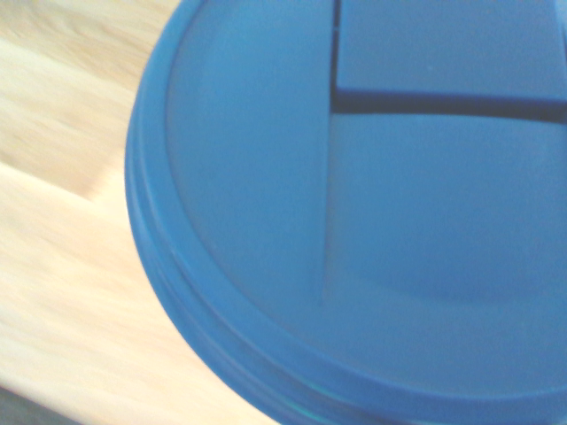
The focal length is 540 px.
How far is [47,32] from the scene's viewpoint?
1.471ft

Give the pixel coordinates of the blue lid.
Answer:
(353,204)

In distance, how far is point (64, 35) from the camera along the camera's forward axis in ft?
1.469
